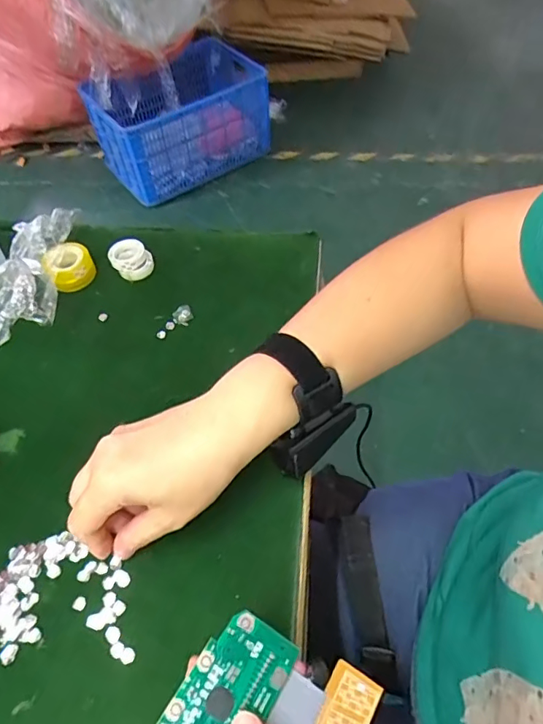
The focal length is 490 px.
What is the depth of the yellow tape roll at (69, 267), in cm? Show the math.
Opposite edges: (58, 245), (83, 289)
Real size ~ 5.1 cm
Size in the image = sqrt((83 - 58)**2 + (289 - 245)**2) = 51 px
Depth = focal length * real size / size in the image = 490 * 5.1 / 51 = 49.0 cm
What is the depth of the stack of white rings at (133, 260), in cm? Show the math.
Opposite edges: (116, 241), (147, 277)
Real size ~ 4.9 cm
Size in the image = sqrt((147 - 116)**2 + (277 - 241)**2) = 48 px
Depth = focal length * real size / size in the image = 490 * 4.9 / 48 = 50.0 cm
